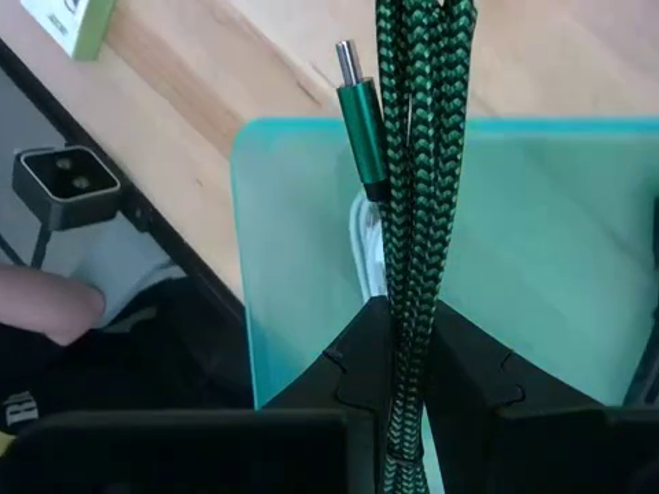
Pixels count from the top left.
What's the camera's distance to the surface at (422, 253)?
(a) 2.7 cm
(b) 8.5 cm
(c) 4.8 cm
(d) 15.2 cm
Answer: b
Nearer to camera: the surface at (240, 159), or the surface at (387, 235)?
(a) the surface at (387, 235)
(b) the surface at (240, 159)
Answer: a
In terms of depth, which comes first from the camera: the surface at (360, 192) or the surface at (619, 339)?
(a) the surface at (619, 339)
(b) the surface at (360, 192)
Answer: a
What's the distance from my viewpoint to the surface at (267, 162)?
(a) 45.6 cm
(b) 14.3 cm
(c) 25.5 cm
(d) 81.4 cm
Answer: c
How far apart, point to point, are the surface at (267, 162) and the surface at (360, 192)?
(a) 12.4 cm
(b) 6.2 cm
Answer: b
